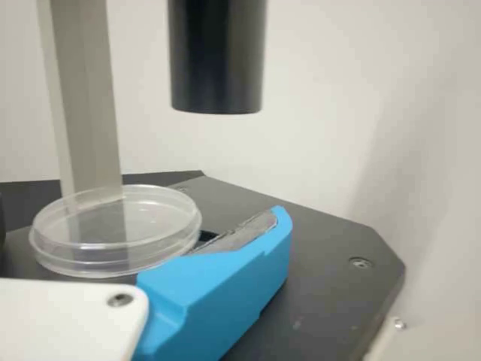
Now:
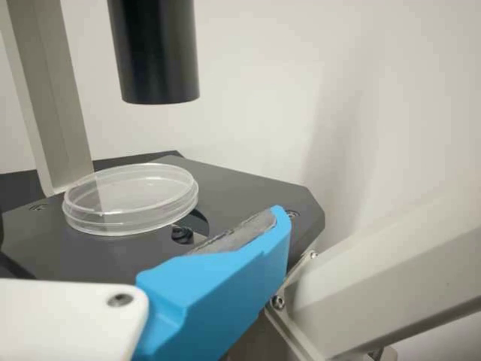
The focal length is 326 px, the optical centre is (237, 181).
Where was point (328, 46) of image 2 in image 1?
[409, 31]
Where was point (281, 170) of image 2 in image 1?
[327, 175]
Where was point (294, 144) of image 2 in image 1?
[348, 147]
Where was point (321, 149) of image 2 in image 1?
[382, 156]
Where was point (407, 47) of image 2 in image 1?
out of view
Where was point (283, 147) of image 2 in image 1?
[333, 149]
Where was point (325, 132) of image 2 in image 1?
[391, 137]
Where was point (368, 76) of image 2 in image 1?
[460, 72]
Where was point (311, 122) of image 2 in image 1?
[373, 124]
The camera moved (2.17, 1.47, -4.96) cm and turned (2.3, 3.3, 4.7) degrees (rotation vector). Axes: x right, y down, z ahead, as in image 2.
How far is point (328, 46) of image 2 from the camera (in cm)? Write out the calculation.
Same point in image 1: (409, 31)
Lens distortion: small
With the camera's turn undone = (409, 31) rotated by (-2.3, -3.3, -4.7) degrees = (371, 38)
Disparity in x = 371 - 328 = 43 px
Pixels from centre = 371 - 237 = 134 px
Depth = (focal length × move right - pixels from centre × move ahead) / disparity = (326 × 2.17 - 134 × (-4.96)) / 43 = (707.42 - (-664.64)) / 43 = 1372.06 / 43 = 31.9 cm
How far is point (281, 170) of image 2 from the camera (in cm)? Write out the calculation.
Same point in image 1: (327, 175)
Lens distortion: small
With the camera's turn undone = (327, 175) rotated by (-2.3, -3.3, -4.7) degrees = (307, 182)
Disparity in x = 307 - 281 = 26 px
Pixels from centre = 307 - 237 = 70 px
Depth = (focal length × move right - pixels from centre × move ahead) / disparity = (326 × 2.17 - 70 × (-4.96)) / 26 = (707.42 - (-347.2)) / 26 = 1054.62 / 26 = 40.6 cm
